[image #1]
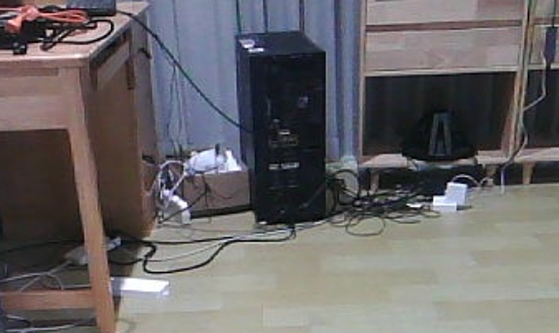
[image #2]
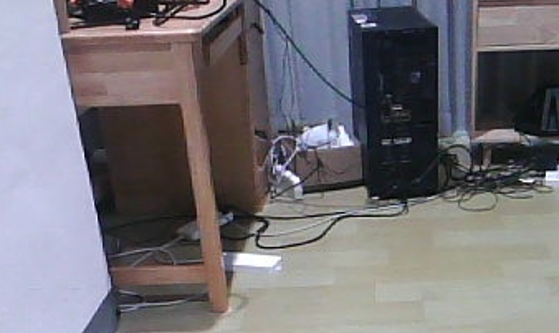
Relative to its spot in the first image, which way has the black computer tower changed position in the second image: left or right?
right
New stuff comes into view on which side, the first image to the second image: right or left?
left
